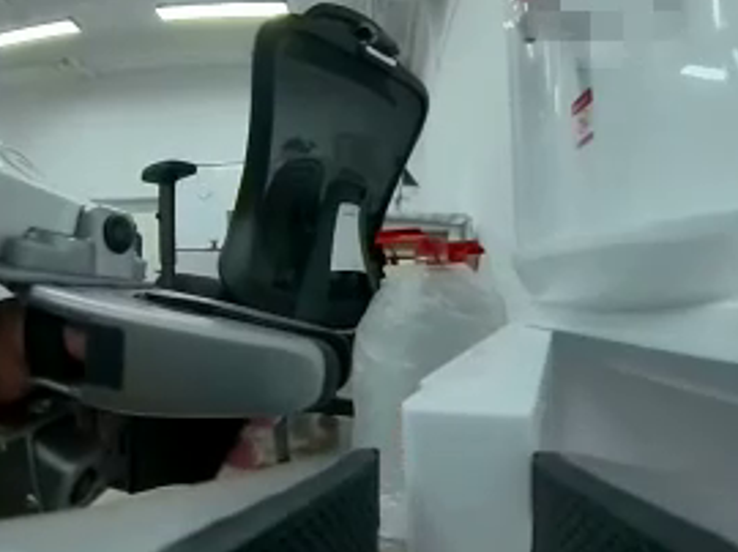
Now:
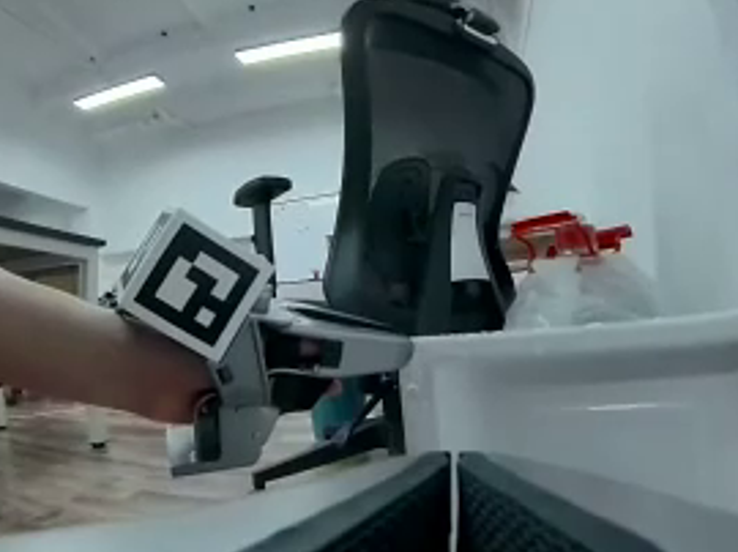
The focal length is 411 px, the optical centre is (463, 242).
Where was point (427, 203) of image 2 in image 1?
[317, 201]
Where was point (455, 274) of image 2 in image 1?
[334, 266]
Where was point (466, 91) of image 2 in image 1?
[364, 103]
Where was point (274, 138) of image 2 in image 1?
[184, 97]
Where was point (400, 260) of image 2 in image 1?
[289, 248]
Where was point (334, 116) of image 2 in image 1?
[250, 84]
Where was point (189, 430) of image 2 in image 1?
moved
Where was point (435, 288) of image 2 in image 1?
[316, 277]
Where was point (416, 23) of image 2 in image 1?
[326, 41]
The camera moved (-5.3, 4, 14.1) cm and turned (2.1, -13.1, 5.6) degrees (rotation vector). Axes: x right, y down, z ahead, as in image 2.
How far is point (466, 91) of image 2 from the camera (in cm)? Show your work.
Same point in image 1: (364, 103)
Lens distortion: small
With the camera's turn undone = (364, 103) rotated by (-2.1, 13.1, -5.6) degrees = (449, 129)
Disparity in y = 129 - 91 = 38 px
Pixels from centre = 129 - 242 = -113 px
Depth = (focal length * move down - pixels from centre * move ahead) / disparity = (411 * 4 - (-113) * 14.1) / 38 = (1644 - (-1593.3)) / 38 = 3237.3 / 38 = 85.2 cm
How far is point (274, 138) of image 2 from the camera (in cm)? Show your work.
Same point in image 1: (184, 97)
Lens distortion: too large to triangulate
Estimated depth: about 459.2 cm
